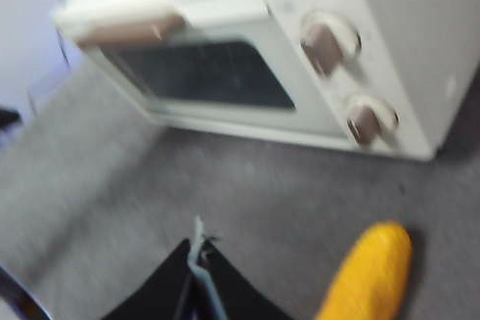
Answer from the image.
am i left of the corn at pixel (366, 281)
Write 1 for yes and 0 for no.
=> 1
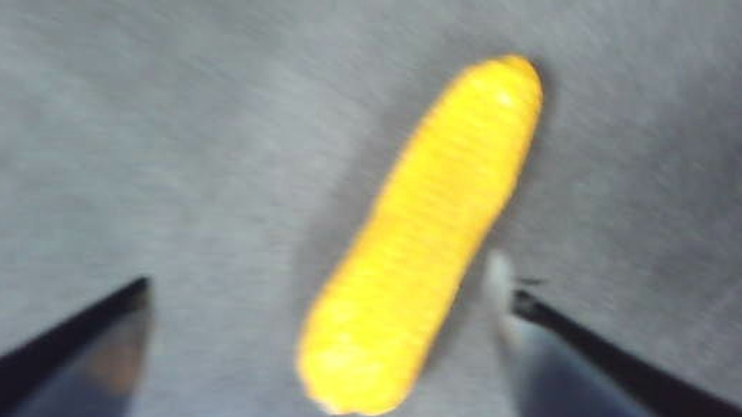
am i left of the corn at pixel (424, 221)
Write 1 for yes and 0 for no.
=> 1
